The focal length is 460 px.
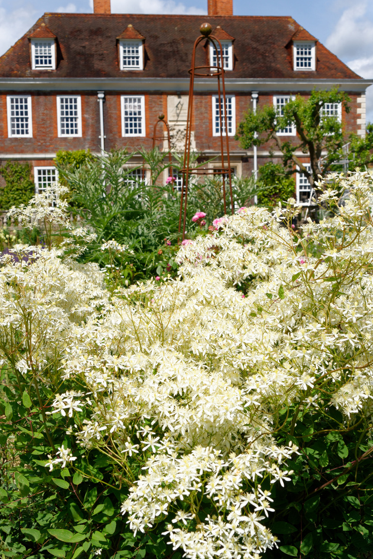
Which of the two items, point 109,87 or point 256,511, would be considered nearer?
point 256,511

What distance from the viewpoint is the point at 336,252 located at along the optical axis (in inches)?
70.5

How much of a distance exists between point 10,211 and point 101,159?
2674mm

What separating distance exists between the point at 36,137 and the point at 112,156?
16129 mm

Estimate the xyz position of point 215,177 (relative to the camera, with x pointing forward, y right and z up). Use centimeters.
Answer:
(627, 39, 139)

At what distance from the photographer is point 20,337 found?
2.04 m

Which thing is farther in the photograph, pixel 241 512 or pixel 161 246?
pixel 161 246

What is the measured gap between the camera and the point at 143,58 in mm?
20818

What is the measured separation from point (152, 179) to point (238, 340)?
4199 mm

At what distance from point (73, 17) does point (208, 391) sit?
961 inches

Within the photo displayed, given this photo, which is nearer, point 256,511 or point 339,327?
point 256,511

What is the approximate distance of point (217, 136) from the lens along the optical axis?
2114 cm

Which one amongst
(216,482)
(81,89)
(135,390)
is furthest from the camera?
(81,89)

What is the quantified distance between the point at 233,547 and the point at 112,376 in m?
0.72

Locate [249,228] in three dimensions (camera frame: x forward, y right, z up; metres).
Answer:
(2.40, 0.33, 0.27)

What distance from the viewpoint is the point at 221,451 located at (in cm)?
170

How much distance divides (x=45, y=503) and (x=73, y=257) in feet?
5.51

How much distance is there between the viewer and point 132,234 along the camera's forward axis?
4.90m

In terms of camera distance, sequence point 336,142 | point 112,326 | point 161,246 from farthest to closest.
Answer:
1. point 336,142
2. point 161,246
3. point 112,326

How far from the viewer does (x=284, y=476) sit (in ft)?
4.97

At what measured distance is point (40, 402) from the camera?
1.85 meters

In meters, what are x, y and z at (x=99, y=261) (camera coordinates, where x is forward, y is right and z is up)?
(4.59, -0.88, 0.18)

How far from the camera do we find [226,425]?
161cm
